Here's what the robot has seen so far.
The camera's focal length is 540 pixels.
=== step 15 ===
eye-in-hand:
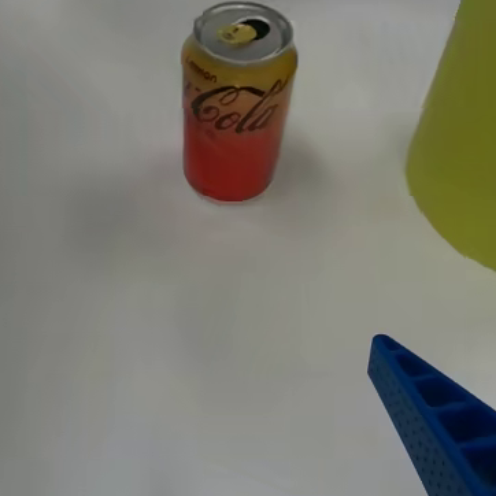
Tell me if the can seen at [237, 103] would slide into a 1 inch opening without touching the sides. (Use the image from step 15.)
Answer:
nope
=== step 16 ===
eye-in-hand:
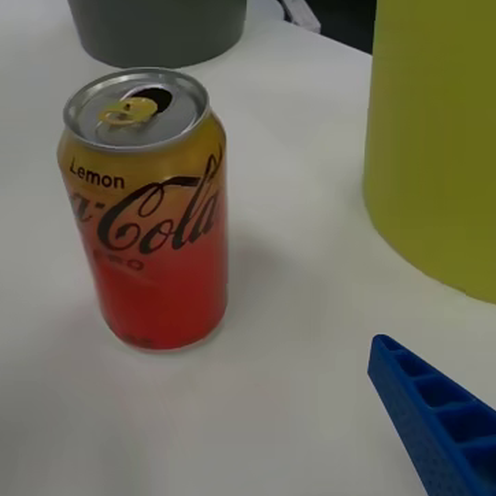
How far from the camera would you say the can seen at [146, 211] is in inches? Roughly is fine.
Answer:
approximately 8 inches
